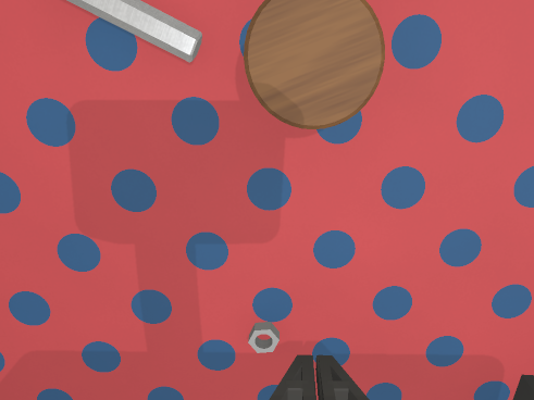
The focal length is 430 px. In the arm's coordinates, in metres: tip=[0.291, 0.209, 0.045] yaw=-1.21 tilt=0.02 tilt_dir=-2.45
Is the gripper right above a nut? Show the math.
Nut: pixel (261, 344)
Going straight down, the gripper lands at: (311, 332)
Error right in the image ~ -0.017 m
Error up in the image ~ -0.003 m
Image right, in the arm's axes = (cos(yaw), sin(yaw)) = (cos(-1.21), sin(-1.21)) = (0.353, -0.936)
Image up, in the arm's axes = (-sin(yaw), cos(yaw)) = (0.936, 0.353)
Move = error right * image right + error up * image up = -0.017 * (0.353, -0.936) + (-0.003) * (0.936, 0.353) = (-0.009, 0.015) m
Target = tip + move = (0.291, 0.209) + (-0.009, 0.015) = (0.282, 0.224) m
Length of the move = sqrt((-0.009)**2 + 0.015**2) = 0.017 m
Lined up (within 0.02 m)? 0.017 < 0.02, so yes
